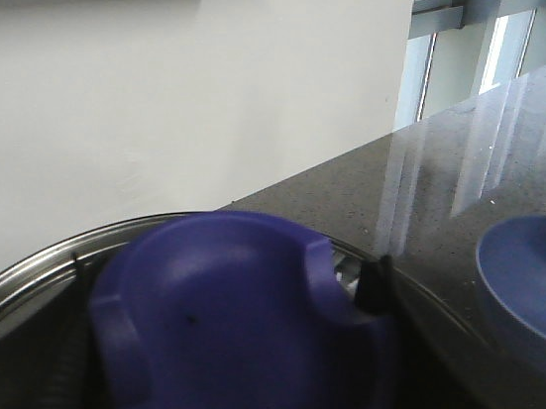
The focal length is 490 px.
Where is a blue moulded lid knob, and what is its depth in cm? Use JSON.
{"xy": [221, 311], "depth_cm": 9.6}
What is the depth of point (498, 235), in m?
0.430
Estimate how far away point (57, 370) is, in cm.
6.9
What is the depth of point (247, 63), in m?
0.532
